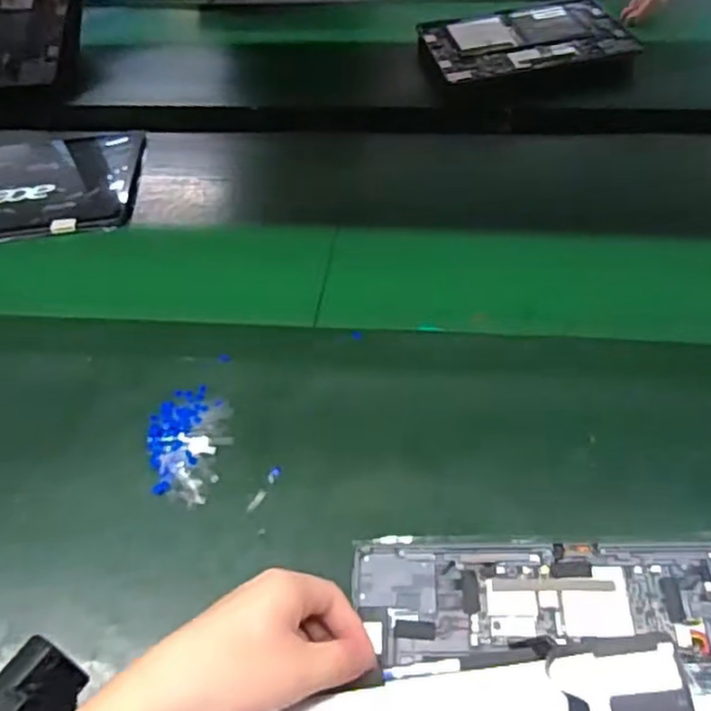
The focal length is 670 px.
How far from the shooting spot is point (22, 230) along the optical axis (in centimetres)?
69.6

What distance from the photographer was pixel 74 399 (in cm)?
55.7

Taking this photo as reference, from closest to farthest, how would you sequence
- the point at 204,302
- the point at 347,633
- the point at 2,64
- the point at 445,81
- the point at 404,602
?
1. the point at 347,633
2. the point at 404,602
3. the point at 204,302
4. the point at 445,81
5. the point at 2,64

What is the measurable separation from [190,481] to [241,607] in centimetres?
18.0

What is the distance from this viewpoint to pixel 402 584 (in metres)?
0.427

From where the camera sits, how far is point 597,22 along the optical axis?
83.5 cm

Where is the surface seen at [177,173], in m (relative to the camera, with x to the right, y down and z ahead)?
(-0.200, -0.206, 0.750)

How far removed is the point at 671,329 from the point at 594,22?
1.697 feet

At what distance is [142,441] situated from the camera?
1.758 feet

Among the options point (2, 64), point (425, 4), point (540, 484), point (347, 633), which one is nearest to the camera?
point (347, 633)

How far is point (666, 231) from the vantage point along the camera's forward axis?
1047 mm

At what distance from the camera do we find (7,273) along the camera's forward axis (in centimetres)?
64.0

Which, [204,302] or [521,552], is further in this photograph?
[204,302]

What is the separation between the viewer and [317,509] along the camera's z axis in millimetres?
493

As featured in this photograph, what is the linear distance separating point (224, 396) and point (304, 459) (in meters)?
0.091

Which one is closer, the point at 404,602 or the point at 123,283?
the point at 404,602

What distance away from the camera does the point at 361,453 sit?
0.510 metres

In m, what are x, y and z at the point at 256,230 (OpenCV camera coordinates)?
(-0.100, -0.128, 0.677)

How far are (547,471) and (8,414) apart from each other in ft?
1.374

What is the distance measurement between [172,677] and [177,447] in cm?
22.8

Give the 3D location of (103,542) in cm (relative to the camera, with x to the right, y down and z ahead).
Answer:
(-17.6, 12.9, 49.7)

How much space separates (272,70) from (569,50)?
1.575 ft

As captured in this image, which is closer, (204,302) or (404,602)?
(404,602)
